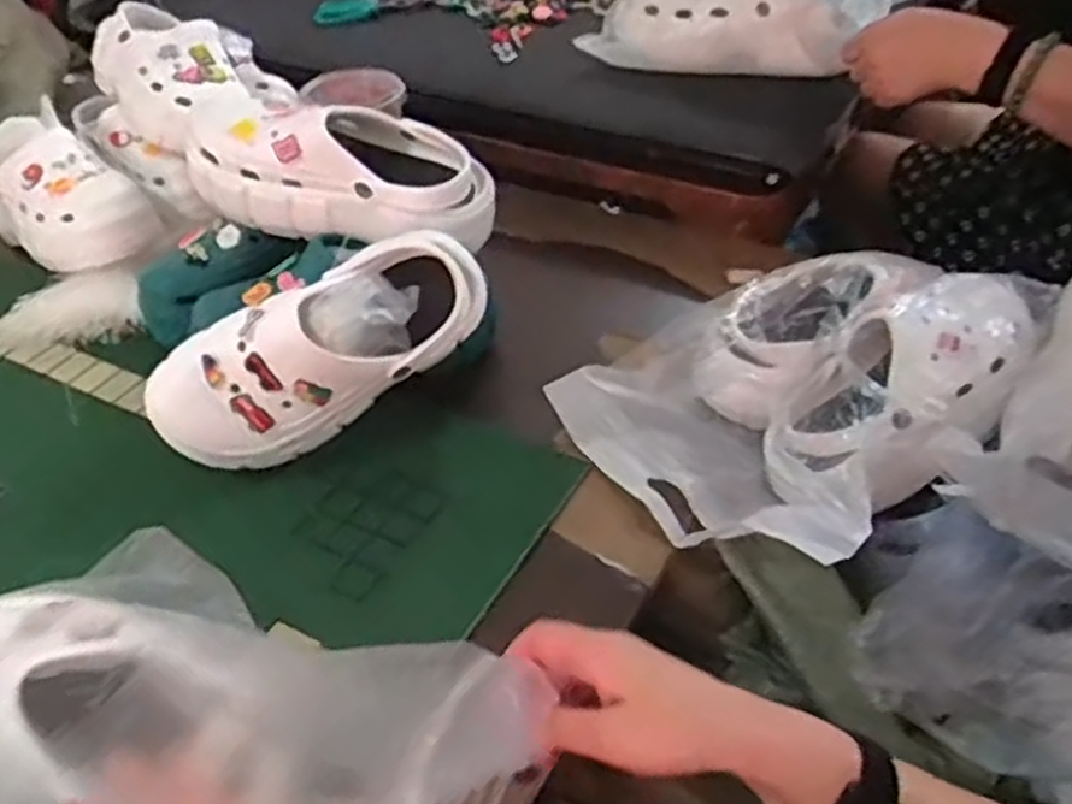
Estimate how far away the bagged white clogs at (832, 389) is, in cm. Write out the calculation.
Edge pixels: (637, 500), (1056, 286)
Real size ~ 37.4 cm
Size in pixels = sqrt((1056 - 637)**2 + (500 - 286)**2) = 470 px
Focal length ~ 910 px
Depth = focal length * real size / size in pixels = 910 * 37.4 / 470 = 72.4 cm
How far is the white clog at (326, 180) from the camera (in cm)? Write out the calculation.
Edge pixels: (186, 162), (494, 186)
Real size ~ 27.1 cm
Size in pixels = sqrt((494 - 186)**2 + (186 - 162)**2) = 309 px
Depth = focal length * real size / size in pixels = 910 * 27.1 / 309 = 79.8 cm
